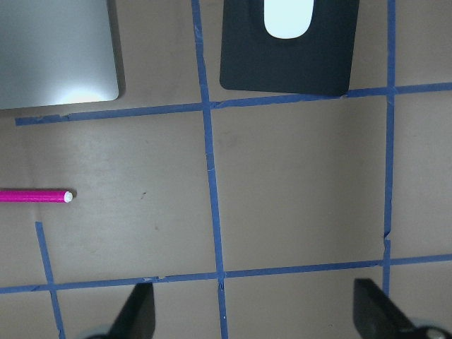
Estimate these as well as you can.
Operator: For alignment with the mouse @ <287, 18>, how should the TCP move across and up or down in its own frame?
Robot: 5.7 centimetres right / 21.4 centimetres up.
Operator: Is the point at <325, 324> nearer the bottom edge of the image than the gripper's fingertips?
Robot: Yes.
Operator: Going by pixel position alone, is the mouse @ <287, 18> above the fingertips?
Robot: Yes.
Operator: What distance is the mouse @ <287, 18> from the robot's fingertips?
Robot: 33.7 centimetres.
